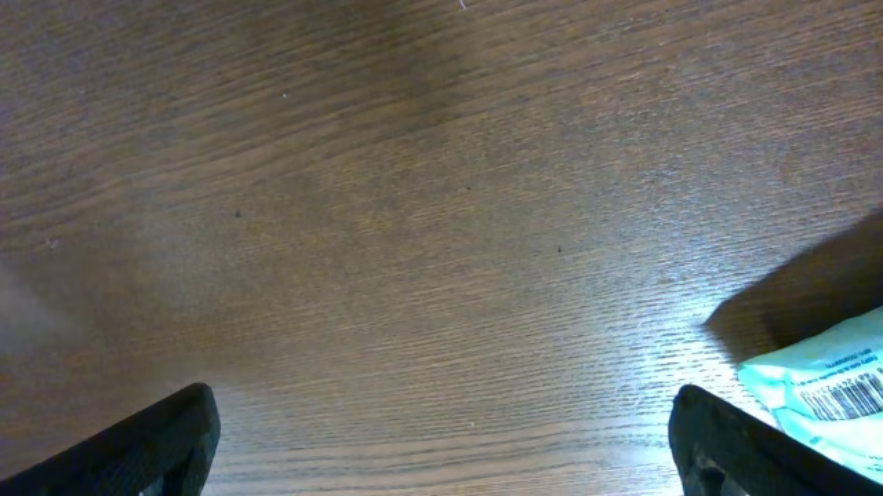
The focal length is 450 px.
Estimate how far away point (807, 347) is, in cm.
16.3
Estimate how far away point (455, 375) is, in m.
0.207
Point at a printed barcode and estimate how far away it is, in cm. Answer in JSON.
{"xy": [847, 400], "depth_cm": 15.2}
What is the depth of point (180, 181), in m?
0.199
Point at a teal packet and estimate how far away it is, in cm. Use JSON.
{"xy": [814, 380], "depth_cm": 15.7}
